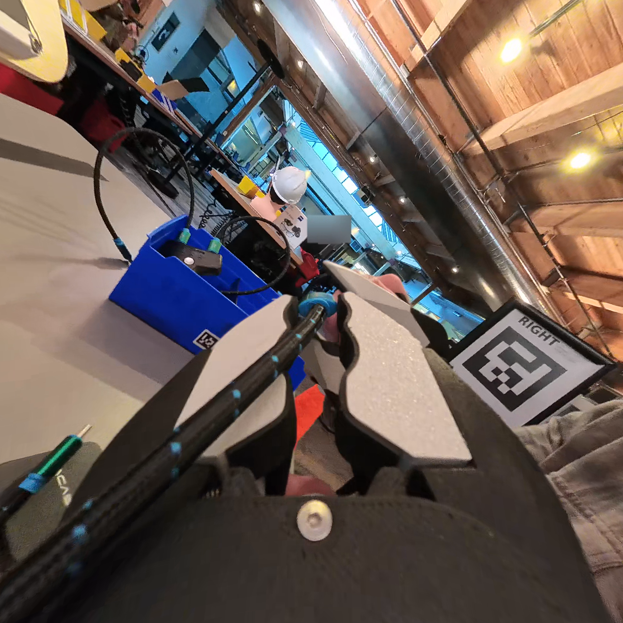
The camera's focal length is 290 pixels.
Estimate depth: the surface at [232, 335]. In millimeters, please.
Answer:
About 99 millimeters
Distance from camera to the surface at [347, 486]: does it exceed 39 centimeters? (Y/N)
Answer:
Y
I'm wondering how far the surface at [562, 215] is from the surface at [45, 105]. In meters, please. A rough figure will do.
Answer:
About 5.07 meters
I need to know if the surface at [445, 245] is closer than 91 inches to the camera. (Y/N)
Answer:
N
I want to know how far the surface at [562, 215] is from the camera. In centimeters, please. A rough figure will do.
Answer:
About 343 centimeters
